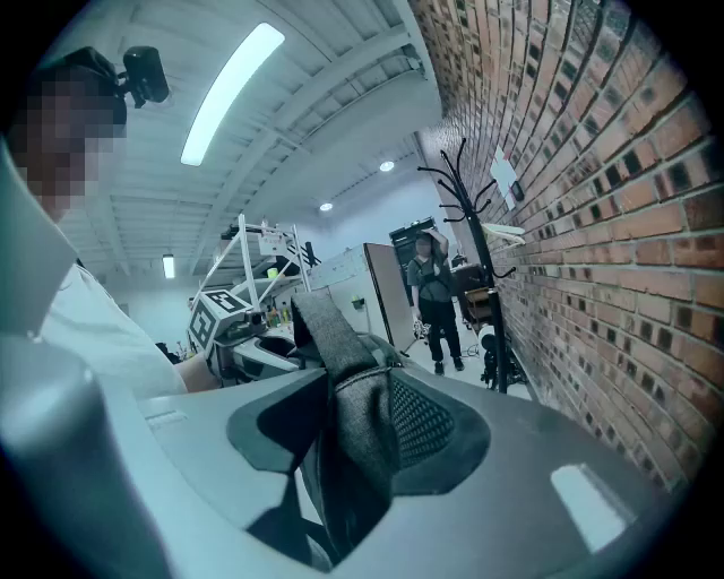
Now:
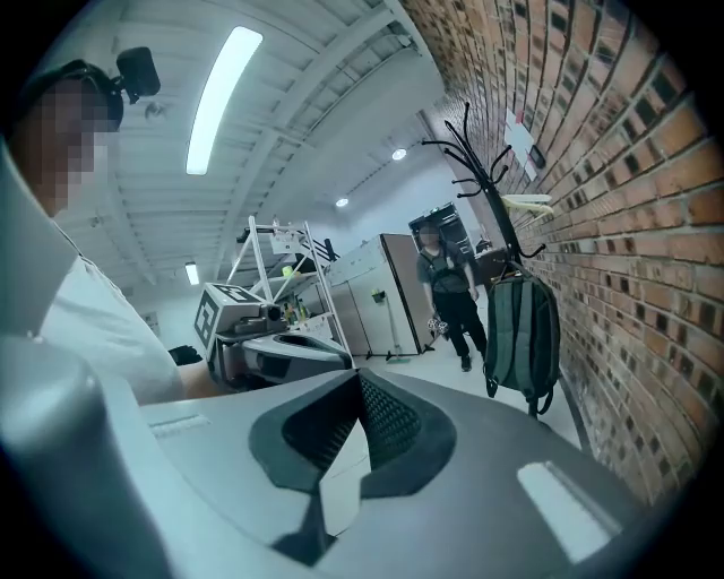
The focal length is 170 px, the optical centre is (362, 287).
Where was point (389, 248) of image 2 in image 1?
[371, 257]
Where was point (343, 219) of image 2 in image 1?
[325, 224]
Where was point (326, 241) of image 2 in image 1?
[307, 244]
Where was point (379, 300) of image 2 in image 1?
[358, 306]
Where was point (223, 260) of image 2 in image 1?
[202, 255]
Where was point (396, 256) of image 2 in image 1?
[377, 265]
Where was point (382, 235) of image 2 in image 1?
[366, 244]
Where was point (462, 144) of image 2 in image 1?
[453, 173]
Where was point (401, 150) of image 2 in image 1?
[389, 163]
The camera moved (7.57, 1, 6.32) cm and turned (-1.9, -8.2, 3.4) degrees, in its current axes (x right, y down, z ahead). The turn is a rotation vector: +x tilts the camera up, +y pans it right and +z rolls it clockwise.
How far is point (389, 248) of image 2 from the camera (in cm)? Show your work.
In image 1: (371, 257)
Lens distortion: small
Corrected for the turn = (371, 257) rotated by (1.9, 8.2, -3.4) degrees = (394, 249)
Disparity in x = 394 − 389 = 5 px, too small to triangulate
Depth by eye ≈ 236.1 cm
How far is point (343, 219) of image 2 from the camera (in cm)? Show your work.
In image 1: (325, 224)
Lens distortion: small
Corrected for the turn = (325, 224) rotated by (1.9, 8.2, -3.4) degrees = (346, 221)
Disparity in x = 346 − 343 = 3 px, too small to triangulate
Depth by eye ≈ 611.2 cm
